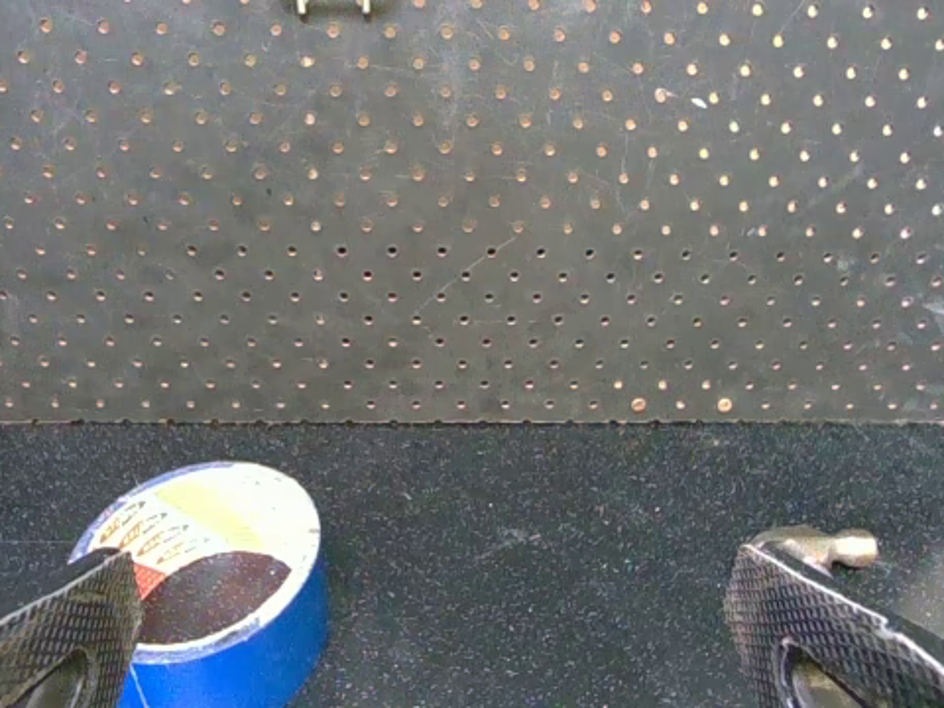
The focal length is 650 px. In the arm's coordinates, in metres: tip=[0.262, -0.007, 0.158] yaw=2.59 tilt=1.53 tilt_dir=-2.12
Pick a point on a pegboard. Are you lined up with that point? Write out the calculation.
Pegboard: at (498, 236)
Spot straight below the gripper: below the image
Gap right in the image ≈ 0.027 m
Gap up in the image ≈ 0.244 m
Image right, in the arm's axes = (cos(yaw), sin(yaw)) = (cos(2.59), sin(2.59)) = (-0.852, 0.524)
Image up, in the arm's axes = (-sin(yaw), cos(yaw)) = (-0.524, -0.852)
Move = gap right × image right + gap up × image up = 0.027 × (-0.852, 0.524) + 0.244 × (-0.524, -0.852) = (-0.151, -0.194) m
New position = tip + move = (0.262, -0.007) + (-0.151, -0.194) = (0.111, -0.201) m
Distance to move = √((-0.151)² + (-0.194)²) = 0.246 m
Lined up (within 0.02 m)? 0.246 ≥ 0.02, so no
